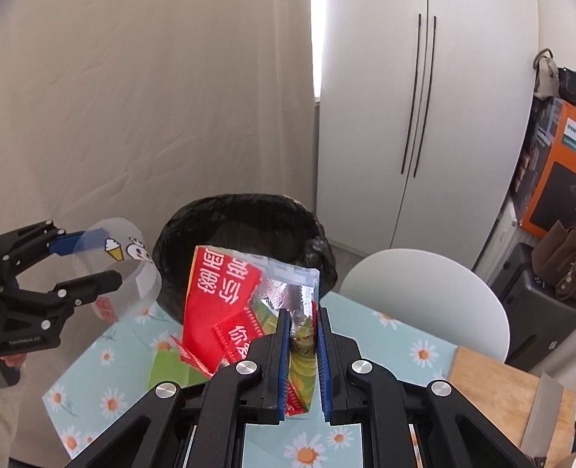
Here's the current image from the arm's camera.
The estimated depth of the surface at (149, 222) from the camera is 27 in.
The estimated depth of the surface at (344, 243) from the camera is 64 in.
The estimated depth of the surface at (372, 439) from the camera is 2 in.
